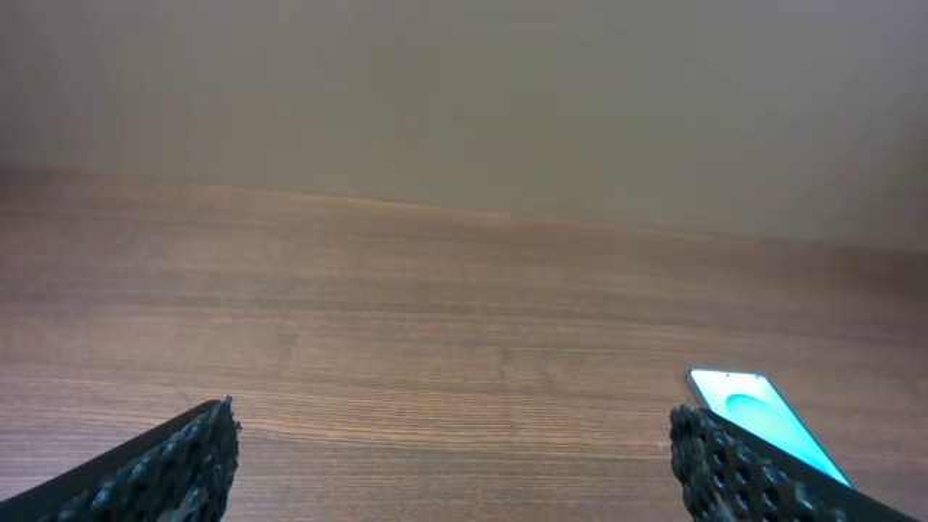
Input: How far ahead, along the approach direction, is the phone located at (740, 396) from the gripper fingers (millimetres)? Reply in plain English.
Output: The forward distance from the fingertips along the tool axis to the phone located at (740, 396) is 216 millimetres.
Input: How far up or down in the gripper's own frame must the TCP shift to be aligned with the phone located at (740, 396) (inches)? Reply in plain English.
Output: The TCP, moving up or down in the gripper's own frame to center on the phone located at (740, 396), needs to go 7.4 inches down.
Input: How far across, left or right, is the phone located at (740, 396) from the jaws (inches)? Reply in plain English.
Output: Seen from the wrist camera, the phone located at (740, 396) is offset from the fingertips by 8.6 inches right.
